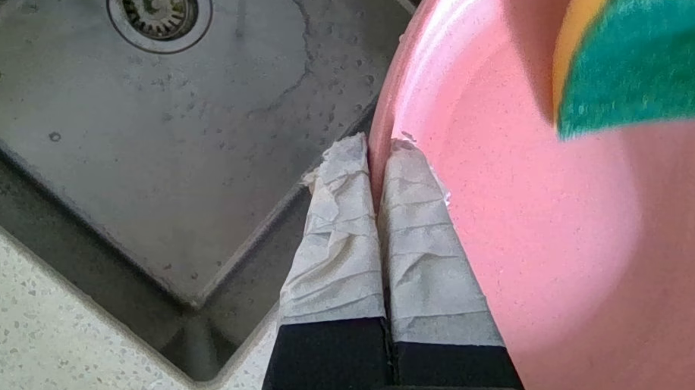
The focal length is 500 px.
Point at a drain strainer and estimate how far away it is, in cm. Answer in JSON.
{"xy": [158, 1], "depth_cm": 58.7}
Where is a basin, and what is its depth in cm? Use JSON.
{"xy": [128, 127], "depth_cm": 55.7}
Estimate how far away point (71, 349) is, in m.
0.315
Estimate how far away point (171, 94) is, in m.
0.574
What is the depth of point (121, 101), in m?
0.558
